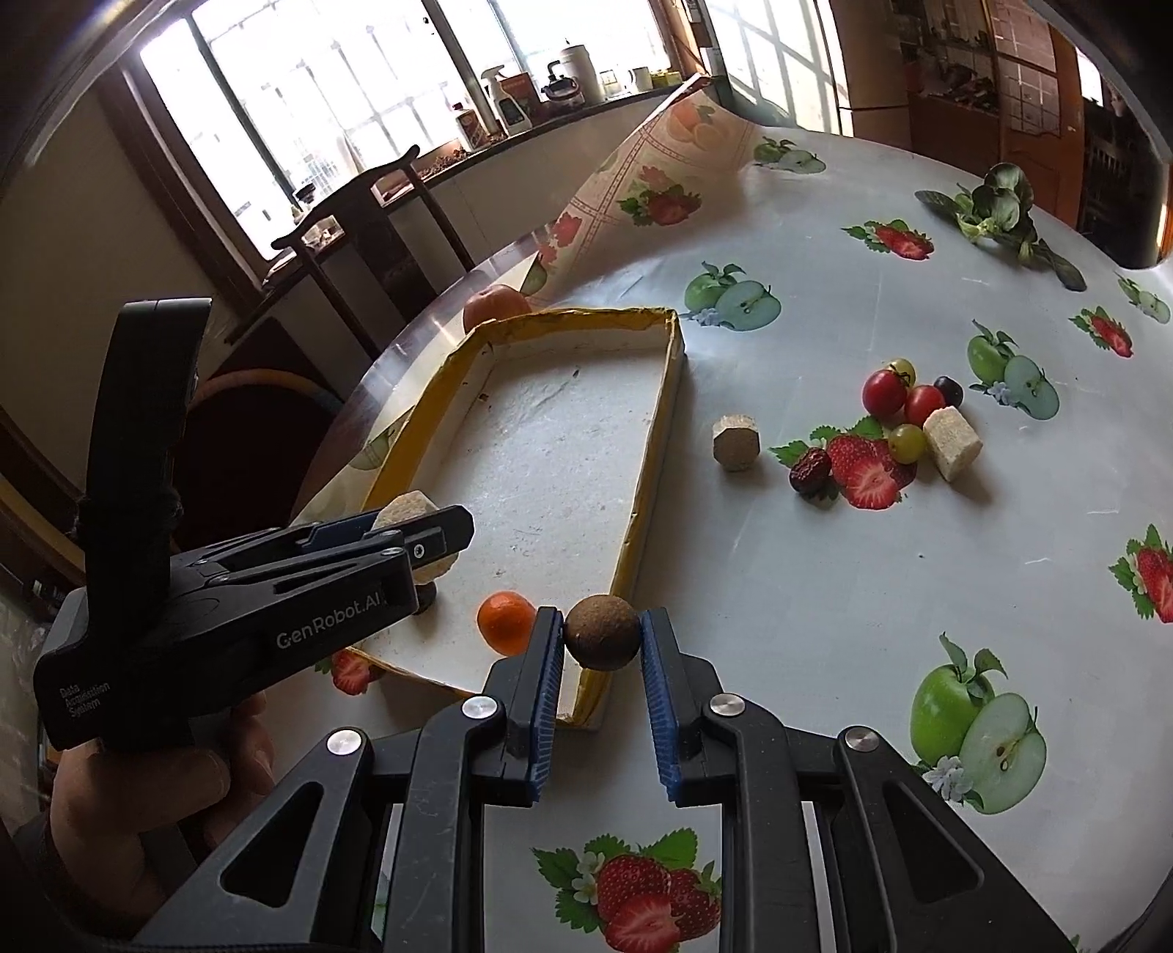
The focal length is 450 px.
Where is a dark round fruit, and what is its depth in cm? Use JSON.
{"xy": [600, 630], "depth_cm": 11.6}
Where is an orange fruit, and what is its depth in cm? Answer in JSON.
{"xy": [506, 616], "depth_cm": 21.7}
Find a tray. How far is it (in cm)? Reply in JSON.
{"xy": [543, 421], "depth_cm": 34.4}
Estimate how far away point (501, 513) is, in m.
0.30
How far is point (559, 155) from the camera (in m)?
1.09
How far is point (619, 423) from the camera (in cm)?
31.7
